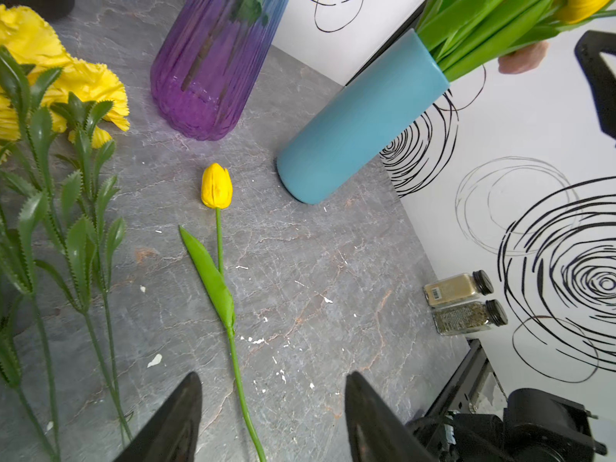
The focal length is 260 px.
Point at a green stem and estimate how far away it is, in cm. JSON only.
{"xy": [230, 331], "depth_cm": 23.8}
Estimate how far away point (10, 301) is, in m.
0.17
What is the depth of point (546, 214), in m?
0.52
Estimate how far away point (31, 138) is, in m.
0.16
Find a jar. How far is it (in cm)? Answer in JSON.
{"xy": [474, 316], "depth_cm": 46.5}
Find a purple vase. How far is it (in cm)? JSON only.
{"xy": [209, 60], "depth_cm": 25.0}
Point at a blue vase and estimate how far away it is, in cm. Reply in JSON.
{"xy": [402, 84], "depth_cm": 26.6}
